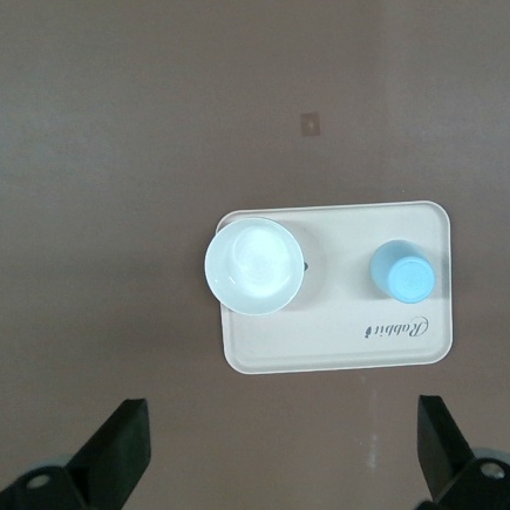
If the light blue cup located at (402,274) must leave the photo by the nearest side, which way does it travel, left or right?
Right.

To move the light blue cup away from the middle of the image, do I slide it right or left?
Right.

